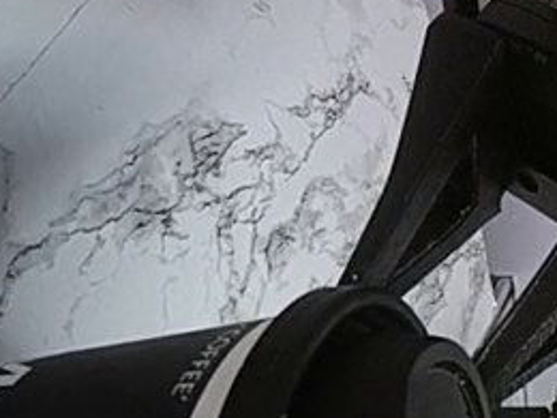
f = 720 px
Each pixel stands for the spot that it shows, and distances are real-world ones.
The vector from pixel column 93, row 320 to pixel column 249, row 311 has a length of 8.4 cm.
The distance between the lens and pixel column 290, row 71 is 34.2 cm.
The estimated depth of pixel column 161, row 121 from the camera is 25.6 cm.
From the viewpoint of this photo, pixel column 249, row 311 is 28.5 cm away.
